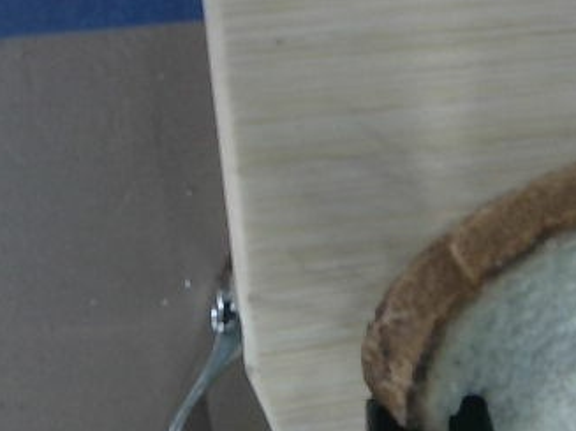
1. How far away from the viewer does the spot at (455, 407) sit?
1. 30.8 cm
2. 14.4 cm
2
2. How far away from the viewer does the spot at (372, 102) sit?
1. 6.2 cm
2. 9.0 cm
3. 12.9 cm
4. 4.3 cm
3
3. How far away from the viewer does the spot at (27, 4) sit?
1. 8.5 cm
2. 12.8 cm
2
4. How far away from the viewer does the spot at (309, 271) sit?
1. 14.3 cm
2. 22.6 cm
1
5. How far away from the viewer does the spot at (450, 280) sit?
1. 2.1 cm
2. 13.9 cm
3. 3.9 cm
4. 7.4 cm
2
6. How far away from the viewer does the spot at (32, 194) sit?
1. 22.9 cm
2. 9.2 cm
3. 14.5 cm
3
